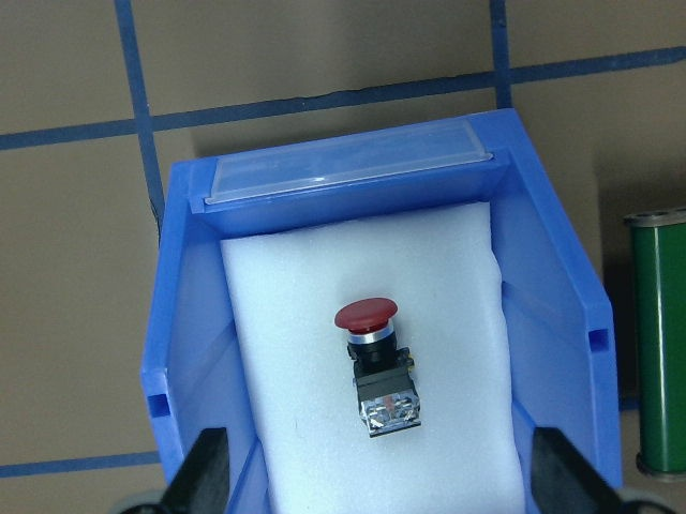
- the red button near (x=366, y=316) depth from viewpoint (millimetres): 284
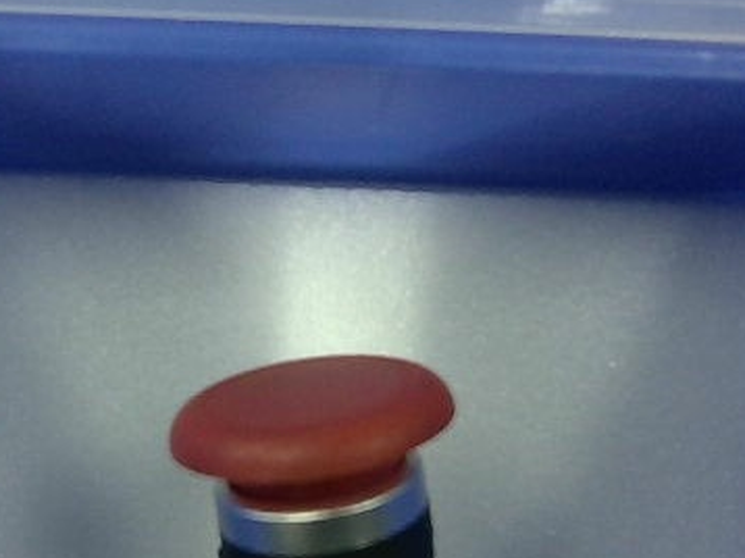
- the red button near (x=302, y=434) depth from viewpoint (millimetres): 139
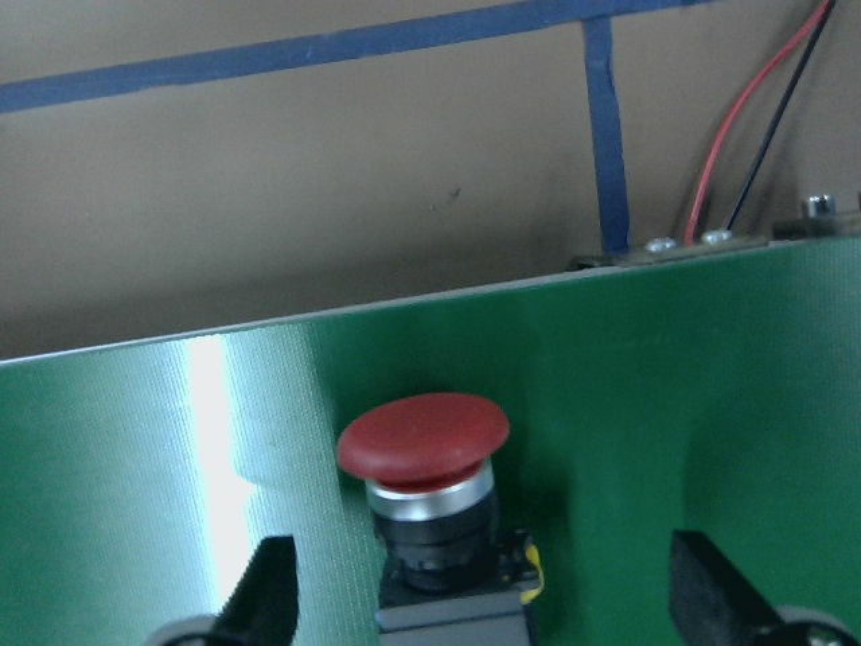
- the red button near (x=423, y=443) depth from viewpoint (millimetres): 140
